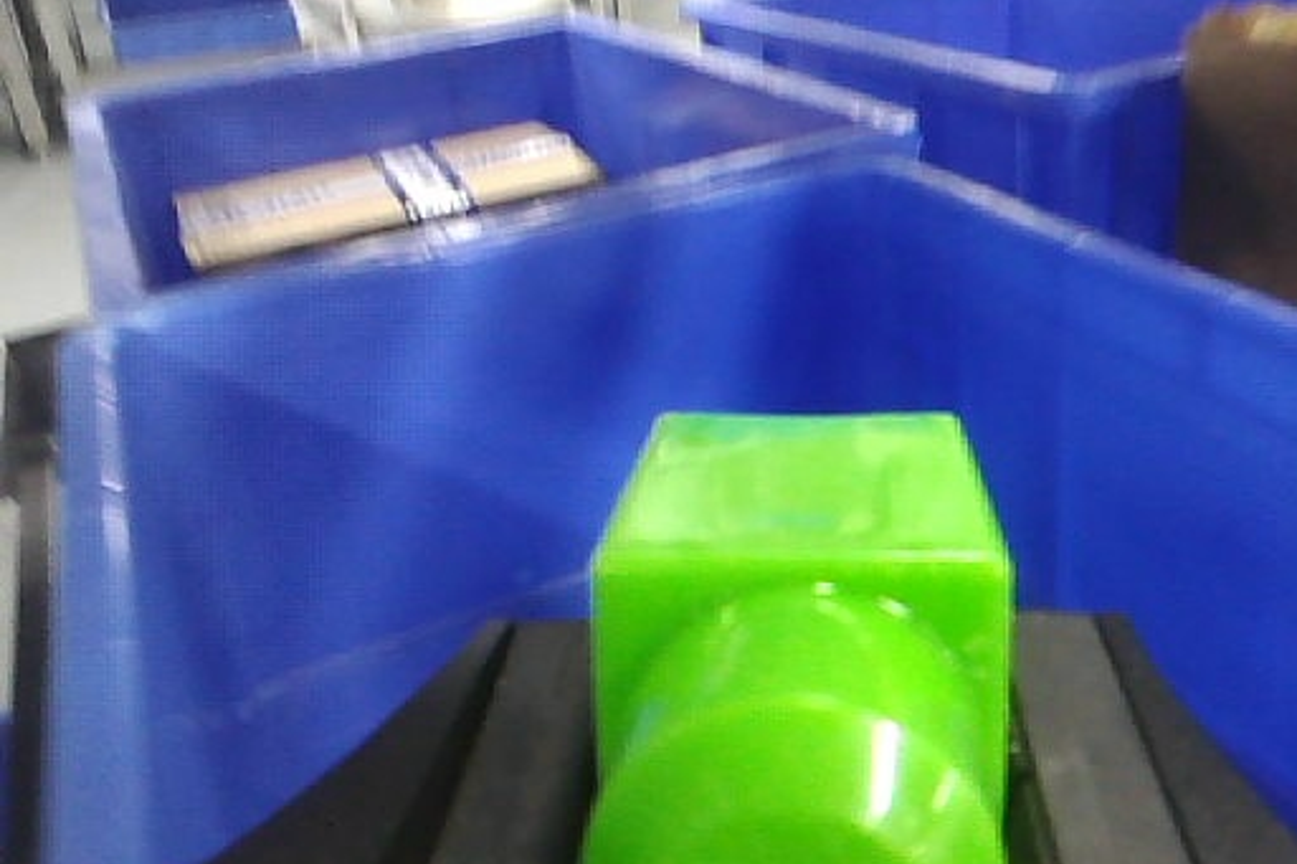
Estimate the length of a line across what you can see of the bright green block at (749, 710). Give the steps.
Actual span ~ 3.1 cm
Edge pixels: (594, 710), (1009, 710)
Span in pixels = 1009 - 594 = 415 px
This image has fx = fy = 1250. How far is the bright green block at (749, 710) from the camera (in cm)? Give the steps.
Depth = focal length * actual span / span in pixels = 1250 * 3.1 / 415 = 9.3 cm
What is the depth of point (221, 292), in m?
0.444
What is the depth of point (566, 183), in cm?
83.4
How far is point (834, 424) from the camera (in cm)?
11.9
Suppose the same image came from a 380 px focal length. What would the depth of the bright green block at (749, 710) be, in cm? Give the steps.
Depth = focal length * actual span / span in pixels = 380 * 3.1 / 415 = 2.8 cm
